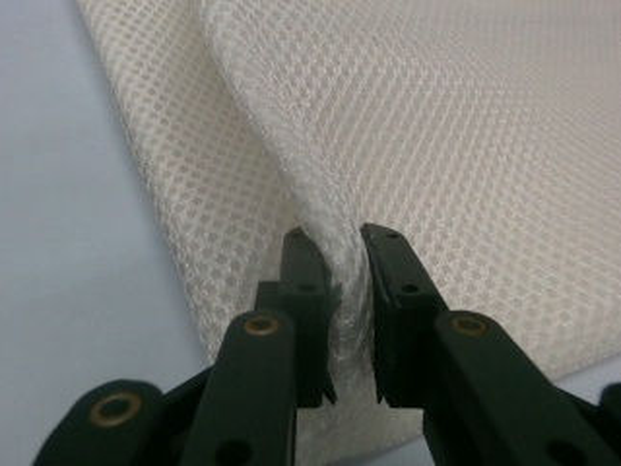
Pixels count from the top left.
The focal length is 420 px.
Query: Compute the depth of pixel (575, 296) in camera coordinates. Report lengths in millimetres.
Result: 130
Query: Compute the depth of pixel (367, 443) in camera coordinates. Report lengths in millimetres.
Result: 96
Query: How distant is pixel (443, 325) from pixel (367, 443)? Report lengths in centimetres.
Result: 4.3
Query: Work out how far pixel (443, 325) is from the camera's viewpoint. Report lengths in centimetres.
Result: 7.0
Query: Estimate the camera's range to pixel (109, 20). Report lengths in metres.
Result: 0.144
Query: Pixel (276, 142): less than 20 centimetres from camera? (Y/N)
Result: Y
